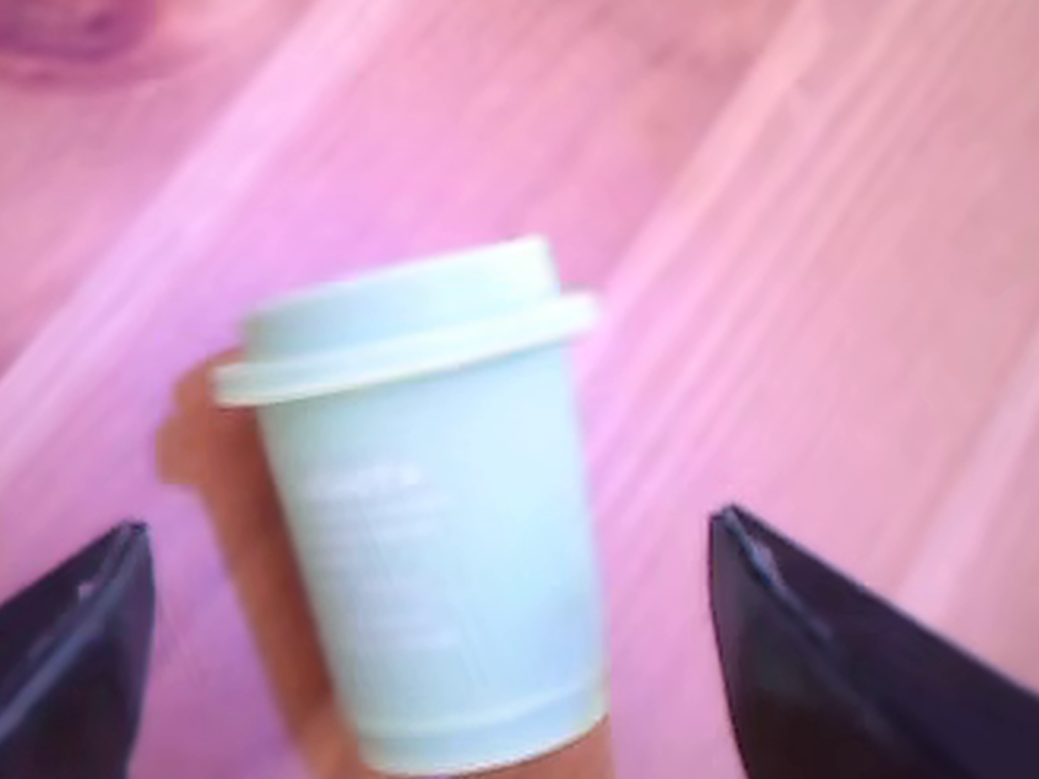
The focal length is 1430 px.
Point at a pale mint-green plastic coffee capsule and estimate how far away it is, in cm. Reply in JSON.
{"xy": [410, 387], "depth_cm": 12.6}
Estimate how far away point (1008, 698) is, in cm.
9.0
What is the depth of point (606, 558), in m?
0.153
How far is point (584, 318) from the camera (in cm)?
13.9
